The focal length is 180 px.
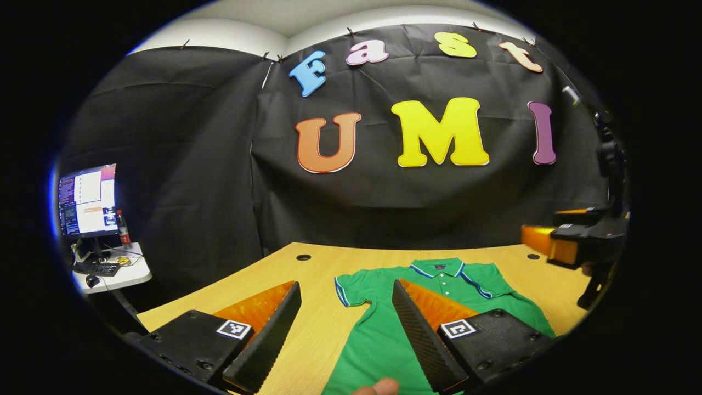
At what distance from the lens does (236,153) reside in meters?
0.705

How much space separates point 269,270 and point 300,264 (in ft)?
0.367

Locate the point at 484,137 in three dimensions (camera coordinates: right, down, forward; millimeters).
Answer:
(458, -245, 432)

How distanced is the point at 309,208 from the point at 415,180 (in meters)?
0.468

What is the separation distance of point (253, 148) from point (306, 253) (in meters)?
0.637

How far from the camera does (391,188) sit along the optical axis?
24.57 inches

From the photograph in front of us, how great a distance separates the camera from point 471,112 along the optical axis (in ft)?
1.396

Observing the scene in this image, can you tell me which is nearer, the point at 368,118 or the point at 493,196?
the point at 493,196

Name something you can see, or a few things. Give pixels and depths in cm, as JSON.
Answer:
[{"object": "wooden table", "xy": [318, 329], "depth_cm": 24.9}]

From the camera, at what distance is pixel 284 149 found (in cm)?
73.2

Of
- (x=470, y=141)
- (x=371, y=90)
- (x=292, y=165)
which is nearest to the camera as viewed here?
(x=470, y=141)

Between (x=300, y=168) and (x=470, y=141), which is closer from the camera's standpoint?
(x=470, y=141)

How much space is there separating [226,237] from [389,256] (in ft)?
2.444

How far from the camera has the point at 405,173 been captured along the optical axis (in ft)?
1.962

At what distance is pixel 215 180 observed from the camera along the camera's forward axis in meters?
0.630

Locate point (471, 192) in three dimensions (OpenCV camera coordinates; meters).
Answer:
(0.421, -0.034, 0.505)

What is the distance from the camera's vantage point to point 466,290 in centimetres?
29.8

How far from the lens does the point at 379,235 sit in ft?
2.238
